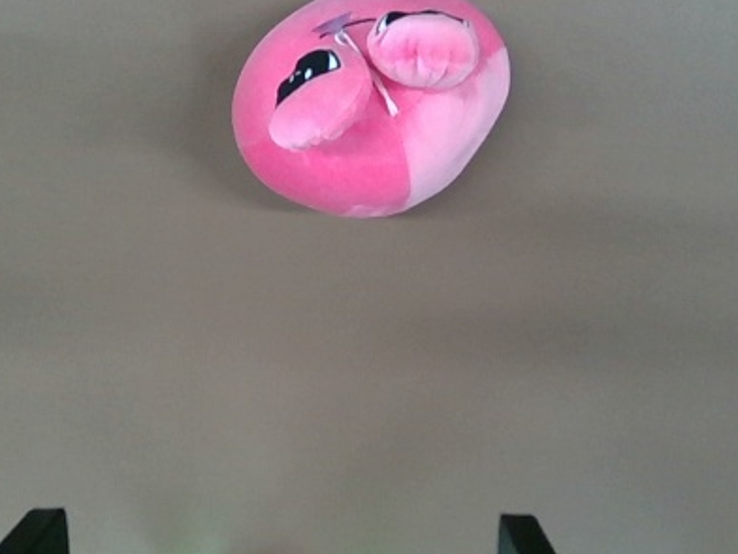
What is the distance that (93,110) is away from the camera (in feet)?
1.788

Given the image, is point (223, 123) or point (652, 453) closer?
point (223, 123)

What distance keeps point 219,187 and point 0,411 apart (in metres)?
0.287

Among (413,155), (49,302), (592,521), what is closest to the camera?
(413,155)

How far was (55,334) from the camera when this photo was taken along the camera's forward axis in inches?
23.97

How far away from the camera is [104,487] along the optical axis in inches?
26.24

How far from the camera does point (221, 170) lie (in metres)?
0.568

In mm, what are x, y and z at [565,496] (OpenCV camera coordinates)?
(187, 209, 705)

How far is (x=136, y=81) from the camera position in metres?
0.540

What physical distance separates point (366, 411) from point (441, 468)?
0.094 m

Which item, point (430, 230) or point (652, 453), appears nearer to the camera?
point (430, 230)

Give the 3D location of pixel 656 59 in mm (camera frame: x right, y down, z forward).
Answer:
(220, -167, 562)

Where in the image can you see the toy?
[369, 102]

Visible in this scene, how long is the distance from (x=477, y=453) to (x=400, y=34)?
0.436 m

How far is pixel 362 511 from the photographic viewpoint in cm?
69.5

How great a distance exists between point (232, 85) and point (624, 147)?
31.2 centimetres

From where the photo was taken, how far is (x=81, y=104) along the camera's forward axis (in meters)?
0.543

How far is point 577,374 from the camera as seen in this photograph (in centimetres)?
65.7
